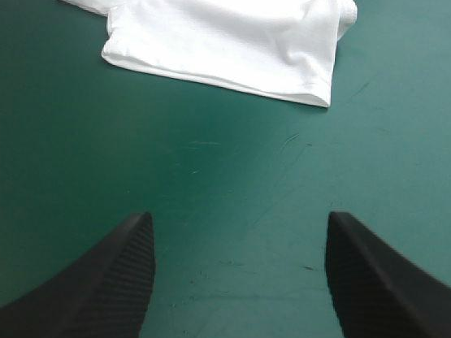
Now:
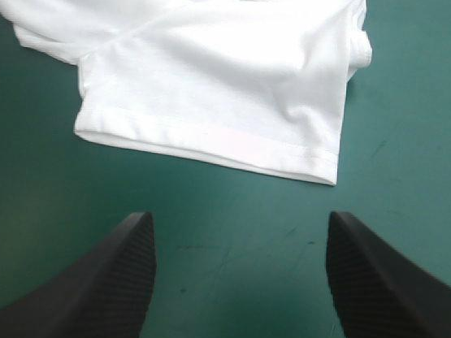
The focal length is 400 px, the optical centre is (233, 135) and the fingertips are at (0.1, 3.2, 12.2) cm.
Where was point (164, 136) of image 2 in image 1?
[181, 66]
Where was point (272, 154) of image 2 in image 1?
[275, 83]
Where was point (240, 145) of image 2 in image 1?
[248, 76]
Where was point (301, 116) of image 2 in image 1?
[299, 58]
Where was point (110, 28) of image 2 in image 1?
out of view
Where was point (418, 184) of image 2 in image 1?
[398, 111]
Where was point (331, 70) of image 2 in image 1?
[325, 20]
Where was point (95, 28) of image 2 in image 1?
out of view
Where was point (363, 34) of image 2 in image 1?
out of view
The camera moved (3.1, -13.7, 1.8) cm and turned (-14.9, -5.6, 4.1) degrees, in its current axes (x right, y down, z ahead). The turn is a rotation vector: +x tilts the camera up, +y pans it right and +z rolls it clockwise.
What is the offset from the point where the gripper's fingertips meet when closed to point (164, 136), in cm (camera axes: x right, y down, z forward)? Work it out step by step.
In image 1: (181, 66)
Lens distortion: small
Corrected for the turn = (181, 66) rotated by (14.9, 5.6, -4.1) degrees = (209, -45)
Shift in y = -45 - 136 = -181 px
Pixels from centre = -45 - 135 = -180 px
Depth = (focal length * move down - pixels from centre * move ahead) / shift = (400 * (-13.7) - (-180) * 1.8) / (-181) = (-5480 - (-324)) / (-181) = -5156 / (-181) = 28.5 cm
Right of the camera = (x - centre x) * depth / focal length = (164 - 233) * 28.5 / 400 = -4.9 cm
Down from the camera = (y - centre y) * depth / focal length = (136 - 135) * 28.5 / 400 = 0.1 cm
Offset = (right, down, depth) - fingertips = (-4.9, 0.1, 28.5) - (0.1, 3.2, 12.2) = (-5.0, -3.1, 16.3) cm
Is that point where the fingertips would close? no
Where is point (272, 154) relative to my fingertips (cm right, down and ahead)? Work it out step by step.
In image 1: (275, 83)
Lens distortion: small
Corrected for the turn = (275, 83) rotated by (14.9, 5.6, -4.1) degrees = (312, -36)
Shift in y = -36 - 154 = -190 px
Pixels from centre = -36 - 135 = -171 px
Depth = (focal length * move down - pixels from centre * move ahead) / shift = (400 * (-13.7) - (-171) * 1.8) / (-190) = (-5480 - (-307.8)) / (-190) = -5172.2 / (-190) = 27.2 cm
Right of the camera = (x - centre x) * depth / focal length = (272 - 233) * 27.2 / 400 = 2.7 cm
Down from the camera = (y - centre y) * depth / focal length = (154 - 135) * 27.2 / 400 = 1.3 cm
Offset = (right, down, depth) - fingertips = (2.7, 1.3, 27.2) - (0.1, 3.2, 12.2) = (2.6, -1.9, 15.0) cm
Is that point where the fingertips would close? no
